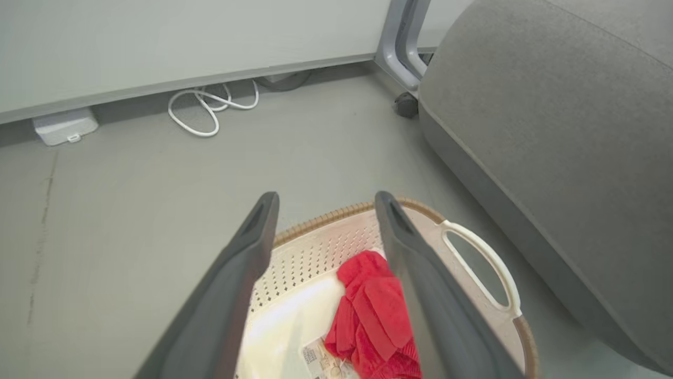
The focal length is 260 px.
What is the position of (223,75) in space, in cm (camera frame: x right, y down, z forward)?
(-23.7, -22.3, 53.0)

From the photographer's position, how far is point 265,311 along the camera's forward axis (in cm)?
33.7

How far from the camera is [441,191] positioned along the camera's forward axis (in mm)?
533

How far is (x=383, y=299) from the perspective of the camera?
28.6 centimetres

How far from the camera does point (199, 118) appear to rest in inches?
21.57

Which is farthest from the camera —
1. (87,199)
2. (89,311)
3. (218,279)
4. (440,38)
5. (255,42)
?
(440,38)

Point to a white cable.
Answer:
[204,102]

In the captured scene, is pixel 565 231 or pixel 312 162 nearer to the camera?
pixel 565 231

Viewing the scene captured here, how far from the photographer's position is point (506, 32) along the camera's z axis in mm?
336

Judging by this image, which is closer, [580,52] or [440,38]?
[580,52]

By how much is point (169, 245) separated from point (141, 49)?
0.337 meters

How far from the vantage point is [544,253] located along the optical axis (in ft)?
1.179

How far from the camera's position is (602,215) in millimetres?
280

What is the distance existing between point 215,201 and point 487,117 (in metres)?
0.460

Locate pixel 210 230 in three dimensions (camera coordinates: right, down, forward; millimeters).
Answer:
(-204, 79, 411)

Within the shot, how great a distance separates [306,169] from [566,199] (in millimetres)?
405

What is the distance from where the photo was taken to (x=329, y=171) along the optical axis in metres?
0.518

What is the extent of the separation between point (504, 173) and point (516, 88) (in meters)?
0.121
